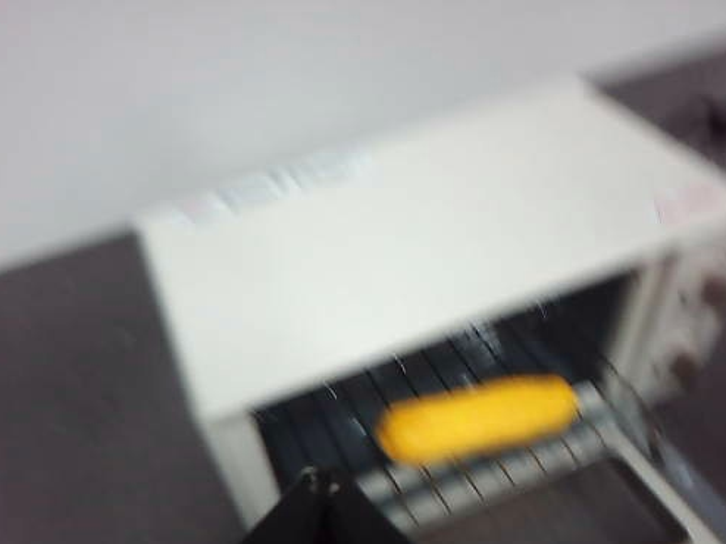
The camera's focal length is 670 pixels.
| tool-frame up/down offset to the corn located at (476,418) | 12.8 cm down |
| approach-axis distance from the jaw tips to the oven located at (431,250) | 29.4 cm |
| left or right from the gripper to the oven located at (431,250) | right |
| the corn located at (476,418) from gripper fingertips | 34.5 cm |
